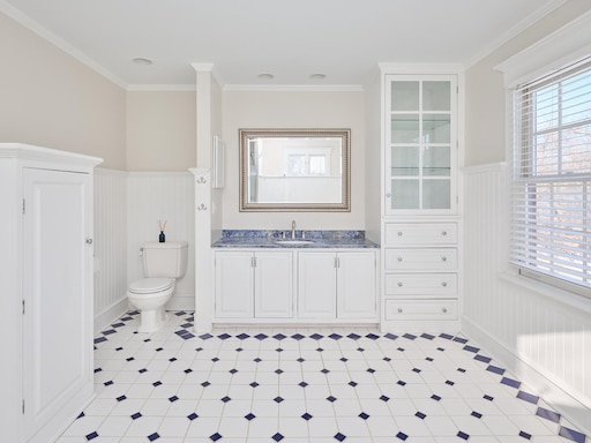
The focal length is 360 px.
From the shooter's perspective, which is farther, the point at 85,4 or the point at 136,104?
the point at 136,104

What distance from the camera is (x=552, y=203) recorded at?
2327 millimetres

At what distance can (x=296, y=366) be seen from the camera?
2.74 meters

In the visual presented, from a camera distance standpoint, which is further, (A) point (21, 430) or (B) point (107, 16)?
(B) point (107, 16)

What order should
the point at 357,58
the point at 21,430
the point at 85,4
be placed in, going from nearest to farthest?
the point at 21,430 → the point at 85,4 → the point at 357,58

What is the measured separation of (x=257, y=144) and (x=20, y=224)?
267 centimetres

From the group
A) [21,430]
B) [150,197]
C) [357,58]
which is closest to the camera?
[21,430]

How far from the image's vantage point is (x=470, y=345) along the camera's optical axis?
315cm

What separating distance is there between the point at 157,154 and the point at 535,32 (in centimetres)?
356

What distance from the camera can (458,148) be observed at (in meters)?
3.41

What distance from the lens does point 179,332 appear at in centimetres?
334

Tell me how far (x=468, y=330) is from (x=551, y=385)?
3.44 ft

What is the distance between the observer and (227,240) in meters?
3.84

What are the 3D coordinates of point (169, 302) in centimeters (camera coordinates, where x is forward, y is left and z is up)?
(395, 142, -91)

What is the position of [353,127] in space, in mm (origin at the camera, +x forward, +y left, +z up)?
(4015, -648, 1054)

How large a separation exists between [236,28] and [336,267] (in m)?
2.19

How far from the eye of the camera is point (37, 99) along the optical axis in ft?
8.41

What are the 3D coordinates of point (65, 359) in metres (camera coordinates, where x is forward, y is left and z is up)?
(1.96, 1.29, -0.77)

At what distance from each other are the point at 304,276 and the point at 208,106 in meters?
1.84

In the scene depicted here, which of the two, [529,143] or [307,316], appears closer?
[529,143]

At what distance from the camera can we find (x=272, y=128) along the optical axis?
3.96 meters

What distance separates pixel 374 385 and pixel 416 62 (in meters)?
2.82

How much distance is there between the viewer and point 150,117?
3.95 m
